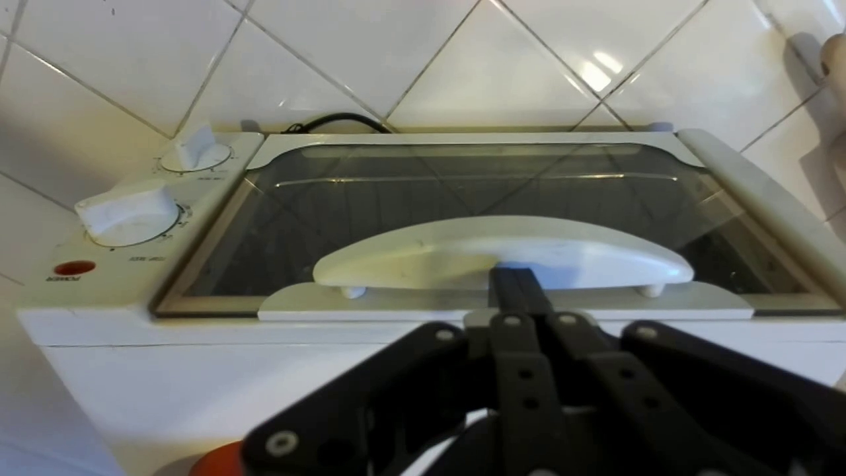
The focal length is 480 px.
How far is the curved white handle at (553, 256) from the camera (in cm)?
18.7
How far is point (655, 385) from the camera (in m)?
0.094
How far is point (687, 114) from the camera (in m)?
0.350
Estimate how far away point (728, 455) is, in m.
0.076
